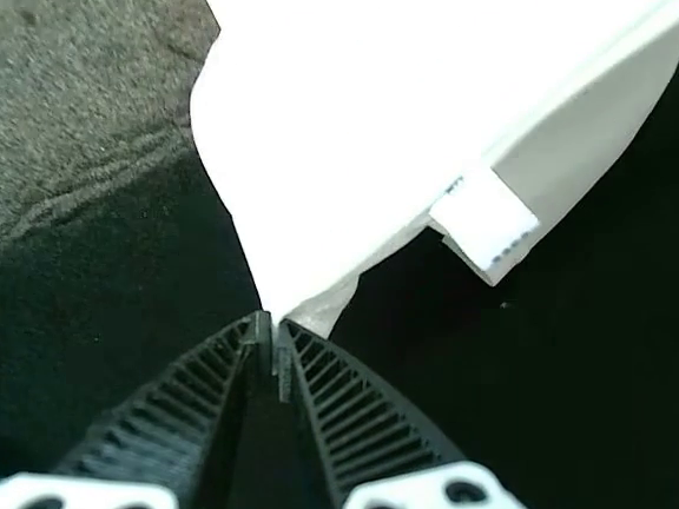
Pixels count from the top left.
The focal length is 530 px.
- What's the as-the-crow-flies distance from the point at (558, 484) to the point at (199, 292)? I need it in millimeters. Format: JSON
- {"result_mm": 167}
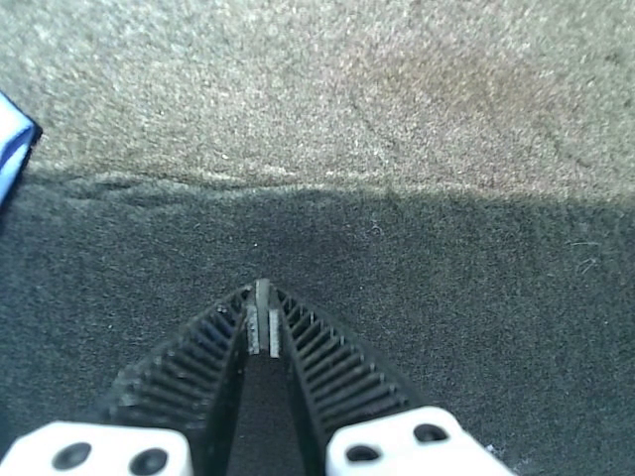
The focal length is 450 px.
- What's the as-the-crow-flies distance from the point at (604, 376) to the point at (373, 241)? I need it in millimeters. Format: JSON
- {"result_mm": 110}
